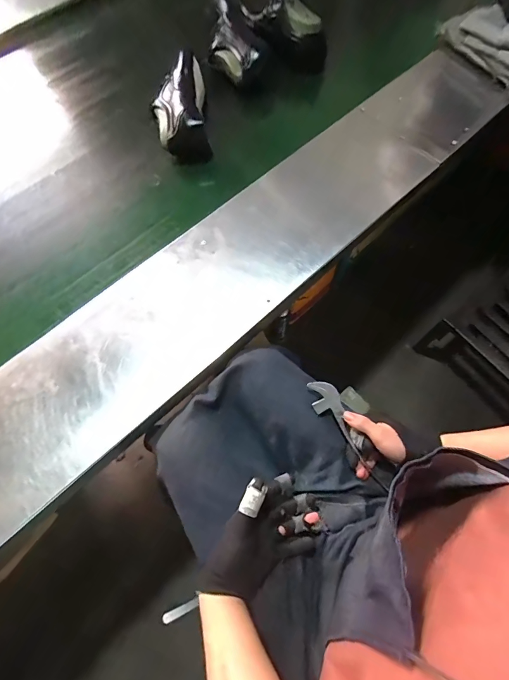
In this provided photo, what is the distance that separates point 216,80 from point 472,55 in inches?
23.06

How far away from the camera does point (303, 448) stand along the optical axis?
1.768ft

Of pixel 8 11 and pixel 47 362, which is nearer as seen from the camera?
pixel 47 362

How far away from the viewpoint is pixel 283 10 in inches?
32.95

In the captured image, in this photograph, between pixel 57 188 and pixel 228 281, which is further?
pixel 57 188

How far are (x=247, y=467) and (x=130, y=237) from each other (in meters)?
0.453

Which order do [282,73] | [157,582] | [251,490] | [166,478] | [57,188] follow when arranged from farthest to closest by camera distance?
[157,582] → [282,73] → [57,188] → [166,478] → [251,490]

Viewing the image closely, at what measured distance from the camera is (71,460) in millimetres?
520

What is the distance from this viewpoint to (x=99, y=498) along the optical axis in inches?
47.02

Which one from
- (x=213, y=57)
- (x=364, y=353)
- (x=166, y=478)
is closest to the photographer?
(x=166, y=478)

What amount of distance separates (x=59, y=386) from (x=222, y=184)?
581mm

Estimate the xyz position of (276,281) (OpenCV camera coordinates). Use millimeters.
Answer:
(40, -100, 628)

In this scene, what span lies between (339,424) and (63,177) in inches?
28.68

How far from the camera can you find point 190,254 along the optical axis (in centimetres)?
65.3

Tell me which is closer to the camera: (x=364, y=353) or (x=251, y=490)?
(x=251, y=490)

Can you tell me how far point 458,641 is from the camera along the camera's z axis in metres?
0.206

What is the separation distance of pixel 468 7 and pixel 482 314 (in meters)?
0.763

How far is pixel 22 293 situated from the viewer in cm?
66.5

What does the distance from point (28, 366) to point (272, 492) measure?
0.420m

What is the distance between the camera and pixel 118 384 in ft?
1.897

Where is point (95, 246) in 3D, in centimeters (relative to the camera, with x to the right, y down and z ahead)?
(-29.2, -17.1, 69.2)

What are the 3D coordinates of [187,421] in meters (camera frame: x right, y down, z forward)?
(-0.098, 0.120, 0.541)

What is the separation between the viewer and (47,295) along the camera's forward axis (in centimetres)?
66.5
